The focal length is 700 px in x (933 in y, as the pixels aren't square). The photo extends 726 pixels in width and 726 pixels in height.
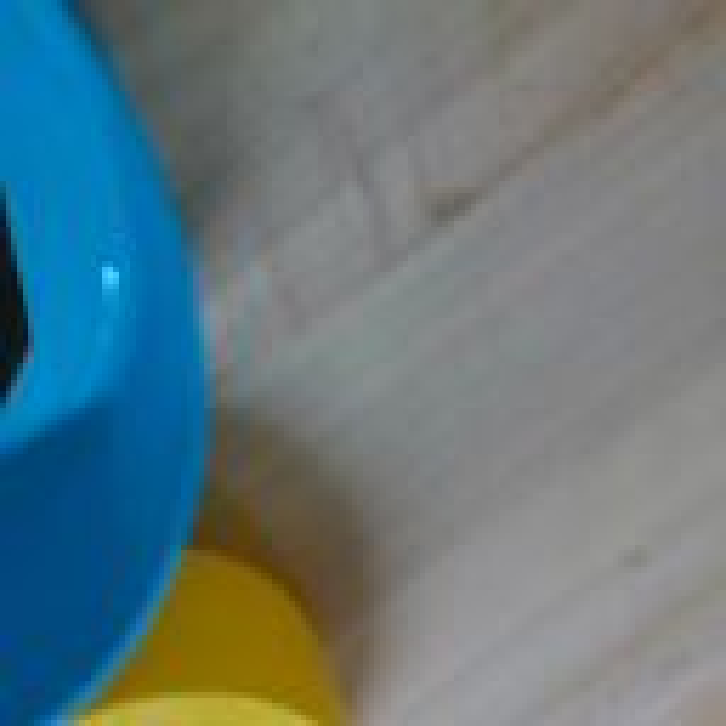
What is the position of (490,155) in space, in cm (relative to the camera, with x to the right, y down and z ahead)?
(3.0, -3.6, 16.5)

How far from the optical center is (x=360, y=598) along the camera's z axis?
0.673ft

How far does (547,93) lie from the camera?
0.534 ft

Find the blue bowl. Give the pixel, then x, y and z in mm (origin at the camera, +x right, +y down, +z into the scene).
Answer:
(99, 428), at (-56, 11, 148)

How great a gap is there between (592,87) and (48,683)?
0.148m

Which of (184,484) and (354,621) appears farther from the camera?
(354,621)

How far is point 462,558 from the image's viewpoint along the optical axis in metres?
0.209

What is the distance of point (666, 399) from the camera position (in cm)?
20.7

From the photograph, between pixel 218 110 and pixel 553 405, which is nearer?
pixel 218 110

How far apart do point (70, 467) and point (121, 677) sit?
0.035m

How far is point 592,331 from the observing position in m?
0.191

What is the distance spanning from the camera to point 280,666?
15.9 cm

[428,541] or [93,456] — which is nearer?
[93,456]

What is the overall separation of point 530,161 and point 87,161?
9.9 cm

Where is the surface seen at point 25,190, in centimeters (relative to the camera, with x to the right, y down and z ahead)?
(-6.6, -2.5, 13.9)

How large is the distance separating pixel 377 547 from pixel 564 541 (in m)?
0.061

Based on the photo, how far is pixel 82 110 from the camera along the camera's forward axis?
0.438 feet

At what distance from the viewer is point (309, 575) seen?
0.646 ft
